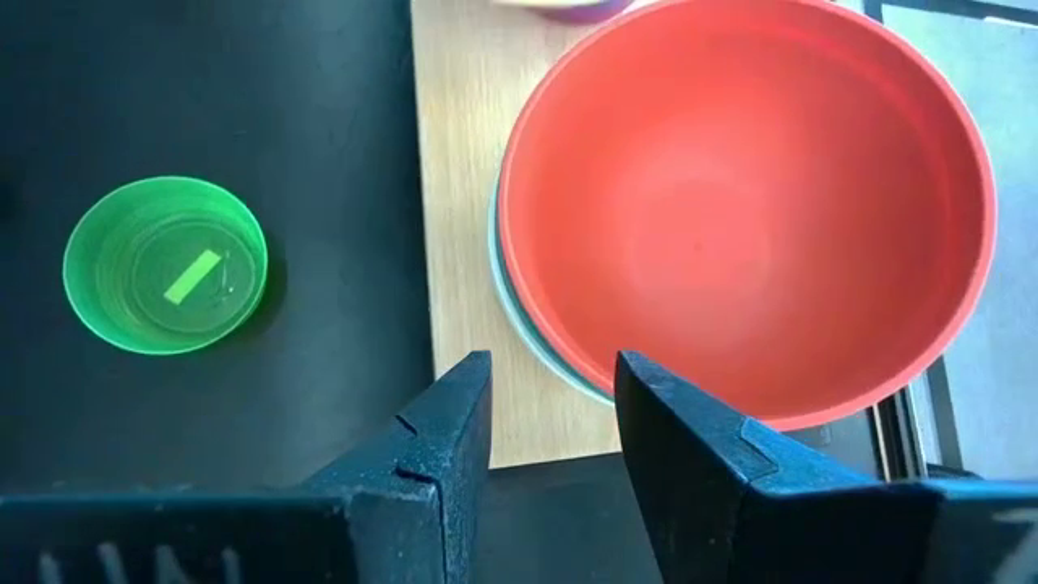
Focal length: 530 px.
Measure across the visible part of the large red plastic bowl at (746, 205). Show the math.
Real size ~ 15.5 cm
Edges: (506, 151), (991, 256)
Size in the image = sqrt((991 - 506)**2 + (256 - 151)**2) = 496 px
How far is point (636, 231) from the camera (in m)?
0.23
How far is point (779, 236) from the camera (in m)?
0.21
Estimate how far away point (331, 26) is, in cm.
44.4
